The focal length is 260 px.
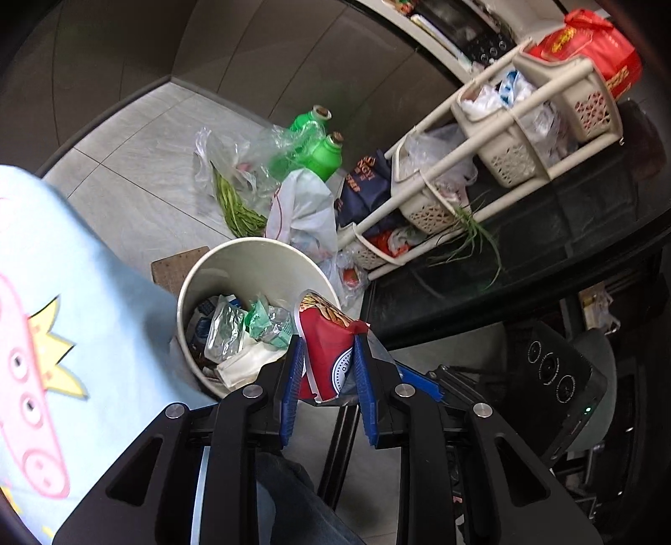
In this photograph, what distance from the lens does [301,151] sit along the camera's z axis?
0.704m

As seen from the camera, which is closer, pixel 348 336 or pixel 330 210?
pixel 348 336

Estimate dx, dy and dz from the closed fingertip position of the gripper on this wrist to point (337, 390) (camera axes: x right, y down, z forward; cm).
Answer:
(0.4, 1.8, -1.3)

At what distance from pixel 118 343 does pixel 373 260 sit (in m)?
0.838

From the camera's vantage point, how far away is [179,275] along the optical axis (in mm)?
454

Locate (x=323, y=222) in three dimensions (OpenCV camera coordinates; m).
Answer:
(-0.017, -0.175, 0.751)

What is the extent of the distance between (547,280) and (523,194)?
9.88 inches

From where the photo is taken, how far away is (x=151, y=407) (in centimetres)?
10.8

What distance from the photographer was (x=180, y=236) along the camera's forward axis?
0.696 meters

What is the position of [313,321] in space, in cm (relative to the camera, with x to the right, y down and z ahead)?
(-0.8, 2.0, 12.8)

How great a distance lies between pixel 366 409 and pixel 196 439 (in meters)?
0.058

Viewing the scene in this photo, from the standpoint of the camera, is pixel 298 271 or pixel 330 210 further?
pixel 330 210

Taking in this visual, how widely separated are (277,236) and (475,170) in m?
0.610

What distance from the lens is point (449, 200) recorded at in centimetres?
67.2

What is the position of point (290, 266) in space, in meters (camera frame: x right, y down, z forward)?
(-0.052, -0.021, 0.343)

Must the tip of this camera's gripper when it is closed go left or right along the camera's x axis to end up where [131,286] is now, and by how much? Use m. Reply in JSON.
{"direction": "left", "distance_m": 0.135}

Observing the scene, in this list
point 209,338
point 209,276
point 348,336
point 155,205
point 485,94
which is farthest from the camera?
point 155,205

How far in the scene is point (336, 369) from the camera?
120 mm

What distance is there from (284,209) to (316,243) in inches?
6.58

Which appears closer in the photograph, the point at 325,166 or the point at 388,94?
the point at 325,166

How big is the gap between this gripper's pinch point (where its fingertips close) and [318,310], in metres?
0.021

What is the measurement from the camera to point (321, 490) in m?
0.654

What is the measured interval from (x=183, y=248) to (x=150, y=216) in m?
0.162

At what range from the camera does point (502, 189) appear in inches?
22.15

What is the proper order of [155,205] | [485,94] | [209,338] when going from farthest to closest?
[155,205], [485,94], [209,338]

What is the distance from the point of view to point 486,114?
41.1 centimetres

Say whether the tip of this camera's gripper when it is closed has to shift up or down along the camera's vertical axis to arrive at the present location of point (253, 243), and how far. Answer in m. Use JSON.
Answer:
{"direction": "up", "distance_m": 0.080}
